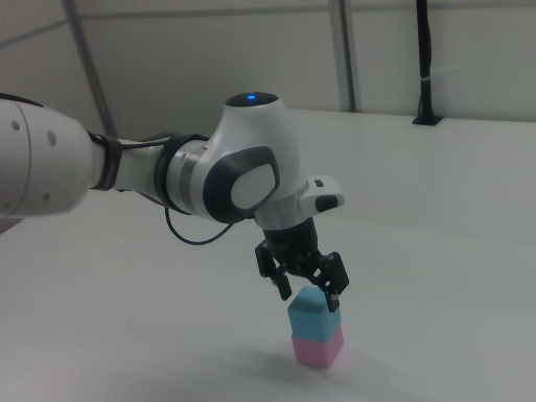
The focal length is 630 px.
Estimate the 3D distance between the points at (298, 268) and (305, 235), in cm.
6.2
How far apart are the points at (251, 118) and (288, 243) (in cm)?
19.4
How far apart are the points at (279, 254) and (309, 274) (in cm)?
5.8
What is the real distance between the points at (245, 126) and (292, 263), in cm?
24.6
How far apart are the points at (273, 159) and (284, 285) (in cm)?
27.2
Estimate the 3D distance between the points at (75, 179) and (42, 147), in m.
0.04
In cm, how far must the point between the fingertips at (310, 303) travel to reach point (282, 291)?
4.9
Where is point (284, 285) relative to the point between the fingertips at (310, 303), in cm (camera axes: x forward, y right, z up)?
0.8, -4.2, 2.8
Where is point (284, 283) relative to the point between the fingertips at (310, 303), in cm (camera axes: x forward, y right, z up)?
0.7, -4.2, 3.1
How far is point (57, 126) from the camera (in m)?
0.59
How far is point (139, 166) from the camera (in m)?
0.79
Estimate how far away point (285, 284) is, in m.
1.01
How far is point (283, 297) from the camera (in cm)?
101.1
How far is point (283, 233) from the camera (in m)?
0.88
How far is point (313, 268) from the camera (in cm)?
92.9
